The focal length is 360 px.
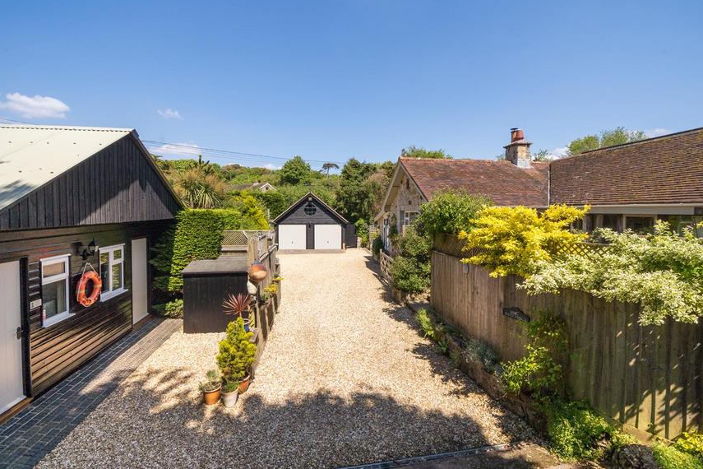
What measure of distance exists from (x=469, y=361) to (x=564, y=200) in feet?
32.6

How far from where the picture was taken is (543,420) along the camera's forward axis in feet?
16.8

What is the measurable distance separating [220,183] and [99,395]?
23.6 metres

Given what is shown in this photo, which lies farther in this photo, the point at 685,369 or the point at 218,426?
the point at 218,426

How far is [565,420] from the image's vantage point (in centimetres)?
480

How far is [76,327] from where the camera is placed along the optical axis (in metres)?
7.57

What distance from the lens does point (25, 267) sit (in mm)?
6271

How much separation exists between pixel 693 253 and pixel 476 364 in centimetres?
395

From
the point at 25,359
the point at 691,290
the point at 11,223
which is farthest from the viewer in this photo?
the point at 25,359

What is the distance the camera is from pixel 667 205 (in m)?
9.93

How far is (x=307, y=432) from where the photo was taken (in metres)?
5.35

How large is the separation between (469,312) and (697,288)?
4550 mm

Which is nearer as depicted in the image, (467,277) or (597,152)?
(467,277)

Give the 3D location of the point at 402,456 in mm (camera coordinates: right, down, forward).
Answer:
(691, 2995, 4755)

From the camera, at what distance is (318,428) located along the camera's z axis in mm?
5448

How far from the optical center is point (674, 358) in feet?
13.4

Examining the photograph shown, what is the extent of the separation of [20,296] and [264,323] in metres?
4.64

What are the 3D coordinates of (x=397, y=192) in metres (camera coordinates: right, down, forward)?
(2.54, -2.22, 19.89)

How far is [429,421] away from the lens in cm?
555

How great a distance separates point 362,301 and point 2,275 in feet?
30.6

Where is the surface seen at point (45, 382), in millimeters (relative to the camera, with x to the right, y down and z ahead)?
(-5462, 2656, 6570)

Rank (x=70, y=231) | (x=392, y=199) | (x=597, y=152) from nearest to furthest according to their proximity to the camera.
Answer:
(x=70, y=231) < (x=597, y=152) < (x=392, y=199)

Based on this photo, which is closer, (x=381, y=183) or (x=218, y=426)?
(x=218, y=426)
